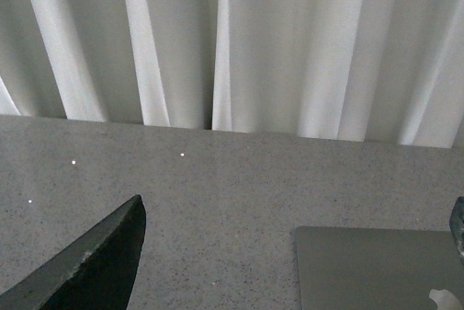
left/right distance from the fingertips to the laptop at pixel (371,283)
(Unit: inches) Count left as positive. -> -4.5
How far is the laptop at pixel (371,283) from me, looking through this camera? (Unit: inches) -> 15.9
Where does the laptop at pixel (371,283) lie vertically with respect to the gripper's line of approach, according to the wrist camera? (Unit: inches) Use signs: + is up. -> -10.9
